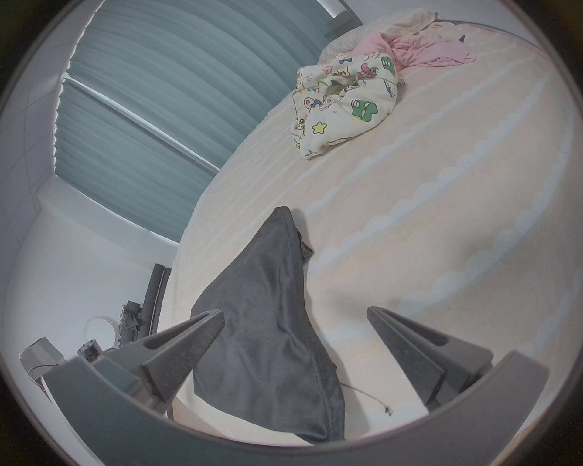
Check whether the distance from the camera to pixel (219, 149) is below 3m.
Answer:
Yes.
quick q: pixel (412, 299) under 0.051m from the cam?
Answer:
No.
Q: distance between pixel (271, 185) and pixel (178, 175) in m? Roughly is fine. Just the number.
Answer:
1.78
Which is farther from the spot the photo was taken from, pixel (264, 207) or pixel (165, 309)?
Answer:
pixel (165, 309)
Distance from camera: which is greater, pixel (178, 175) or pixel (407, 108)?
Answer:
pixel (178, 175)
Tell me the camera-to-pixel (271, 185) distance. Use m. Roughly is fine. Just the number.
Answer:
0.33
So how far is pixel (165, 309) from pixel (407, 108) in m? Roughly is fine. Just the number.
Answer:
1.15
